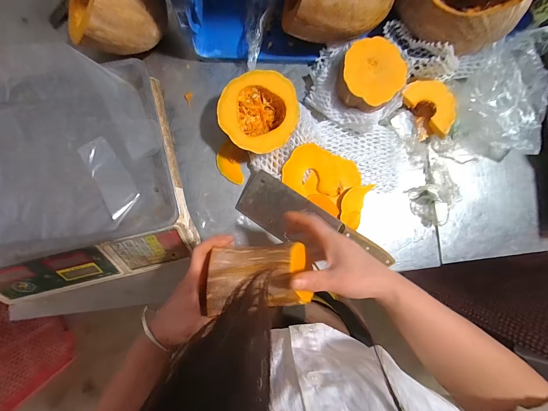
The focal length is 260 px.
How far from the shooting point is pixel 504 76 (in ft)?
1.519

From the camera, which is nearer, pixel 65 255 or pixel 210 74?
pixel 65 255

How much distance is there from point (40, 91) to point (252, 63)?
0.330 metres

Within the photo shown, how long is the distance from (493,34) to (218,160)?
49.7 cm

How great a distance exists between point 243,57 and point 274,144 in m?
0.210

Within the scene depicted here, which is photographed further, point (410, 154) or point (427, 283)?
point (427, 283)

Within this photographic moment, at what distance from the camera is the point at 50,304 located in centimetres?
44.9

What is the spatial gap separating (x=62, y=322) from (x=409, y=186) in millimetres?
1486

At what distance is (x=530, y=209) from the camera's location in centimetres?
55.4

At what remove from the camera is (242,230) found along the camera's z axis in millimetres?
483

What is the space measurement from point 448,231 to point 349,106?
0.326 meters

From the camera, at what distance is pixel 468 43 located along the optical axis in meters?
0.424

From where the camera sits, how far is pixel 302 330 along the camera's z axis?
275 millimetres

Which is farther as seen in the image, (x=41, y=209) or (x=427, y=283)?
(x=427, y=283)

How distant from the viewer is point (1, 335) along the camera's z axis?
0.885 meters

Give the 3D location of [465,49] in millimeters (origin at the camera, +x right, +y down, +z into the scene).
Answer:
(327, -265, 438)

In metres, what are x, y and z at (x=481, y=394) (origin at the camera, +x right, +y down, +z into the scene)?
(0.217, 0.197, 0.269)

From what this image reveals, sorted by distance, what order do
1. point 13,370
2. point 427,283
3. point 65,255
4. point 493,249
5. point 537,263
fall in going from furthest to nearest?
1. point 13,370
2. point 427,283
3. point 537,263
4. point 493,249
5. point 65,255

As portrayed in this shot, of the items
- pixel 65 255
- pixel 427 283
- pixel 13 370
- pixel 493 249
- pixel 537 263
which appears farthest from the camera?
pixel 13 370

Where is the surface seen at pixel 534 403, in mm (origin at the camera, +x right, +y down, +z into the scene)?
(253, 192, 250)

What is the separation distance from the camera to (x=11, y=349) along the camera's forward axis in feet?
3.024

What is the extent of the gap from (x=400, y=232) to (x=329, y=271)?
30.7 centimetres

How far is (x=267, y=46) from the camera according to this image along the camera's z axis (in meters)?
0.492
